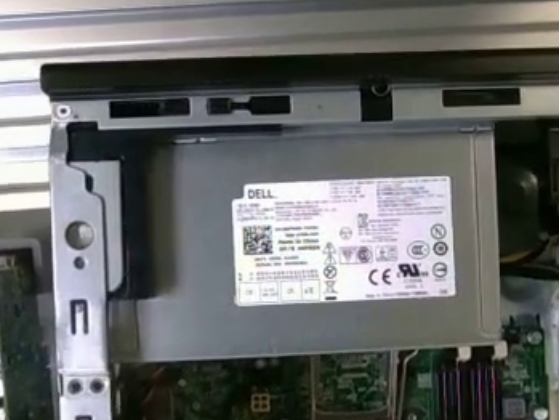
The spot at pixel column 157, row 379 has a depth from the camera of 347 mm.
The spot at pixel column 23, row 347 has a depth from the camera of 303 mm.
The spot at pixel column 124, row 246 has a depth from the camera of 206 mm.
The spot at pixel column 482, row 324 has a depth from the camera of 229 mm.
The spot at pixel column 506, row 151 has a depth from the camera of 392 mm.
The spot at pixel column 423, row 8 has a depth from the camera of 402 mm.
